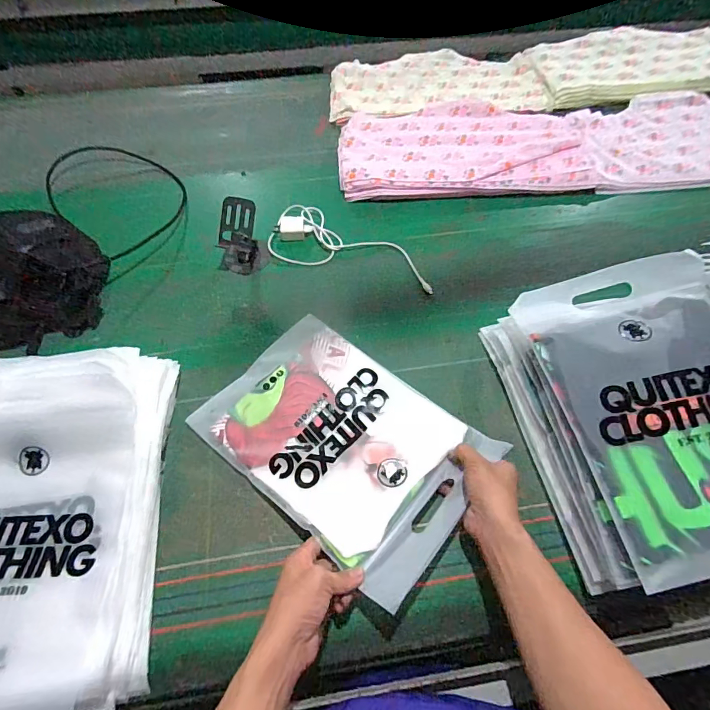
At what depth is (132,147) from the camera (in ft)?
3.105

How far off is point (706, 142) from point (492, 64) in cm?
50.6

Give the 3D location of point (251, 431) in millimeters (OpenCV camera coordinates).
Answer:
(-139, 103, 577)

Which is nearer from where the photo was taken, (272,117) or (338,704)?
(338,704)

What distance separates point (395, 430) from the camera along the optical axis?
1.859ft

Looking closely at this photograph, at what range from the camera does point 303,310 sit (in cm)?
69.3

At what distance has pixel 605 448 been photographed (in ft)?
1.521

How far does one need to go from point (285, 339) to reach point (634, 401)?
46.5 cm

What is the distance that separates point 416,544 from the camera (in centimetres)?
47.3

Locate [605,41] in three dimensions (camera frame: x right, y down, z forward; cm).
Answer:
(63.1, -79.1, 107.6)

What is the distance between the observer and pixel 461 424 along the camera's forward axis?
1.886 feet

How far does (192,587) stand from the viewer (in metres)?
0.495

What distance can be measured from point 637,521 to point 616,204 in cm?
64.1

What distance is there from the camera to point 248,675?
0.366m

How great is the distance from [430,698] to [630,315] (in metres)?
0.496

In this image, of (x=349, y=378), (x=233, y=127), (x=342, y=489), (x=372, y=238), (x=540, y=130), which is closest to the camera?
(x=342, y=489)

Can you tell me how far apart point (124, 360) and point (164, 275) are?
0.703ft

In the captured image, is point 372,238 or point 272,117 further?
point 272,117

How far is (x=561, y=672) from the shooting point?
1.180ft

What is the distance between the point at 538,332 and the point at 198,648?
1.787ft

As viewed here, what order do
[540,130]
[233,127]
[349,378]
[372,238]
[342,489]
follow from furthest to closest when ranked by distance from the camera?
1. [233,127]
2. [540,130]
3. [372,238]
4. [349,378]
5. [342,489]

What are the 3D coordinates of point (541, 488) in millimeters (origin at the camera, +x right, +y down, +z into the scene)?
(238, 170, 543)

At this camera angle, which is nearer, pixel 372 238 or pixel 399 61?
pixel 372 238
